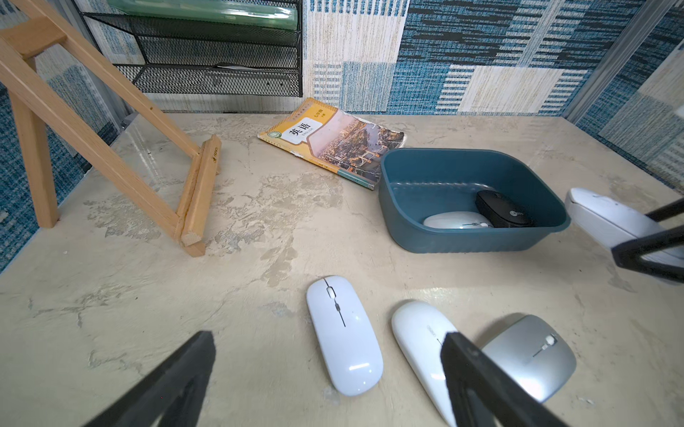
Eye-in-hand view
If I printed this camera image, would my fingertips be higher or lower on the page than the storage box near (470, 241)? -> lower
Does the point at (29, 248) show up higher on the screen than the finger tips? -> yes
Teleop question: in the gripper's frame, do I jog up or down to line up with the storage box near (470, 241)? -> down
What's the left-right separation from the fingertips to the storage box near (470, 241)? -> right 18.2 cm
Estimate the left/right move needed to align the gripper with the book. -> right 0.4 cm
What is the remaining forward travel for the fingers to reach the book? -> 41.6 cm
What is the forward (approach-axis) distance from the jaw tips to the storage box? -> 19.6 cm
